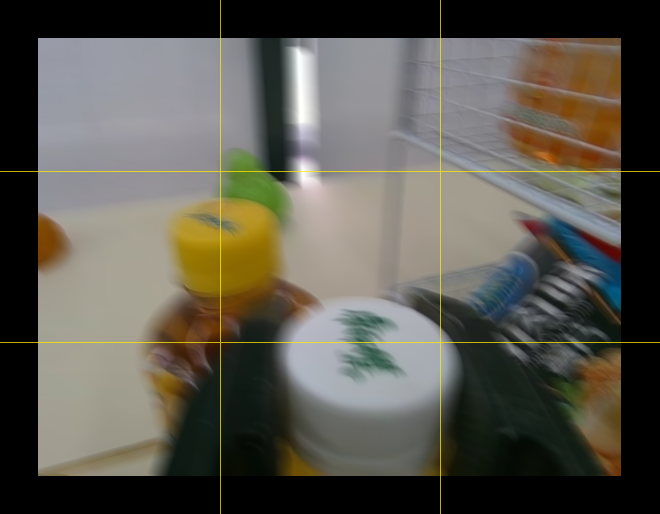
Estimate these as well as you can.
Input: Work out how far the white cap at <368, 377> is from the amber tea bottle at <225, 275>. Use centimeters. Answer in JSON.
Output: {"value_cm": 5.7}
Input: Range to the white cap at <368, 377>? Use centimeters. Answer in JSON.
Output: {"value_cm": 6.7}
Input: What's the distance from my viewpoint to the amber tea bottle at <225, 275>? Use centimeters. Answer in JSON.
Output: {"value_cm": 11.0}
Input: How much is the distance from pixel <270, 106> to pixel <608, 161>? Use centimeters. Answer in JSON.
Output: {"value_cm": 59.2}
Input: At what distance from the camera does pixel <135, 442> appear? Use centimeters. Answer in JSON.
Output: {"value_cm": 22.6}
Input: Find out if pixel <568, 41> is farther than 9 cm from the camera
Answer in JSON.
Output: {"value": true}
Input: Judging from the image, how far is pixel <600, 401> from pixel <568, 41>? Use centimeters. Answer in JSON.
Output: {"value_cm": 13.4}
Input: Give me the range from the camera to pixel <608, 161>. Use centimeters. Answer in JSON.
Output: {"value_cm": 15.6}
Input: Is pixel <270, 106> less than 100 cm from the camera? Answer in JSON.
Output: {"value": true}
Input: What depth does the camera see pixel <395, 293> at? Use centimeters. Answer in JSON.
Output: {"value_cm": 29.6}
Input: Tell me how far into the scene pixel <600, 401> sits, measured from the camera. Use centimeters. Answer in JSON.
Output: {"value_cm": 16.2}
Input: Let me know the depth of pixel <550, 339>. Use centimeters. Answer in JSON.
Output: {"value_cm": 18.3}
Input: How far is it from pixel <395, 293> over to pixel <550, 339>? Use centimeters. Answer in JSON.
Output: {"value_cm": 12.4}
